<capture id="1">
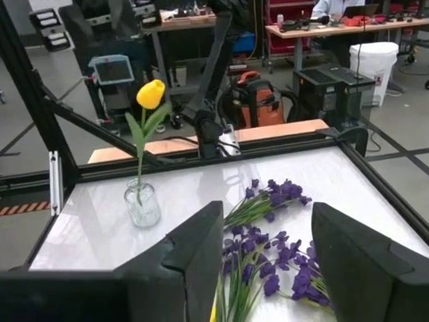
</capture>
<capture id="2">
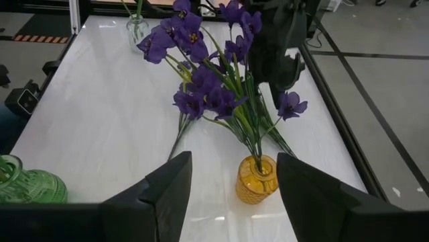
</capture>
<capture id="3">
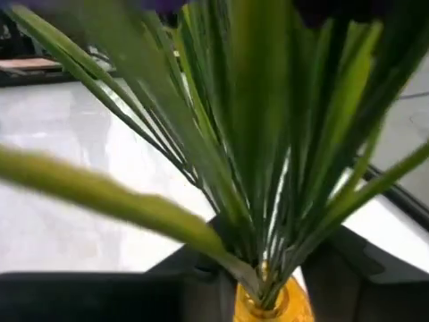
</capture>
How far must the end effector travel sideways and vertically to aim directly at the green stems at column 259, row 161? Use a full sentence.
To line the gripper up with the green stems at column 259, row 161, it should move 0.6 cm left and 3.0 cm up.
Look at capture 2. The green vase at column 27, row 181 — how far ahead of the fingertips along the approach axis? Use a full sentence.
Counting only the direction the gripper points, the green vase at column 27, row 181 is ahead of the jaw tips by 16.0 cm.
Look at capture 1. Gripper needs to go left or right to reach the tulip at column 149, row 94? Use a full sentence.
To center on the tulip at column 149, row 94, the arm must translate left.
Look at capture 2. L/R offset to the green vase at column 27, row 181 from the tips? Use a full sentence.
With respect to the gripper tips, the lateral displacement of the green vase at column 27, row 181 is 28.0 cm left.
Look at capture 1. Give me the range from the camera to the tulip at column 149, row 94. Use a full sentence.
The distance from the camera to the tulip at column 149, row 94 is 40.5 cm.
